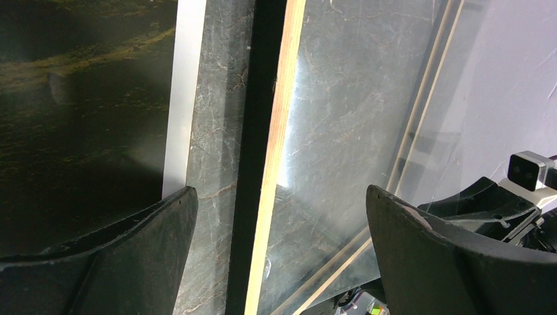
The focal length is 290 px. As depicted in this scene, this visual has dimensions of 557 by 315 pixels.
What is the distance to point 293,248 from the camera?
0.959ft

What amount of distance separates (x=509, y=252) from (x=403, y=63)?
31.1 cm

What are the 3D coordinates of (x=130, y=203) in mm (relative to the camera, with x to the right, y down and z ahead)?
(-67, 21, 133)

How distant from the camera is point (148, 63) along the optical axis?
0.12m

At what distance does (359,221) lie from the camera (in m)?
0.43

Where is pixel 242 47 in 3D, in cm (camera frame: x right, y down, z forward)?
(-1.9, -5.7, 15.1)

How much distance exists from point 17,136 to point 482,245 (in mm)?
141

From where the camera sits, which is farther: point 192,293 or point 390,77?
point 390,77

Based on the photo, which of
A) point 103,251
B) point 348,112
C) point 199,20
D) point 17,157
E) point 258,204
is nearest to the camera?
point 103,251

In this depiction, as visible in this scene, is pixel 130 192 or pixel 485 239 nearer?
pixel 485 239

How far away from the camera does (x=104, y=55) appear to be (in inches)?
4.05

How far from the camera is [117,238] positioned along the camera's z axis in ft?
0.28

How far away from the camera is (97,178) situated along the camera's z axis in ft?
0.39

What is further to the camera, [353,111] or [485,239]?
[353,111]

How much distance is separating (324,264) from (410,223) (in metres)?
0.30

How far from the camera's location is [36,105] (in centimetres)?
9.4

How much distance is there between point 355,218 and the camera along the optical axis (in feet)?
1.34

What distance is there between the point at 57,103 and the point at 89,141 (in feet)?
0.06

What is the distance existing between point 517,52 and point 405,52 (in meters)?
0.46

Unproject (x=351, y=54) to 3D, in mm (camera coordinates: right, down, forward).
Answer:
(60, -84, 237)

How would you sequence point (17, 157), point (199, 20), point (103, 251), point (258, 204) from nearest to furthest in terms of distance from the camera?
point (103, 251) → point (17, 157) → point (199, 20) → point (258, 204)

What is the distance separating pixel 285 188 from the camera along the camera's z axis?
23.5 centimetres
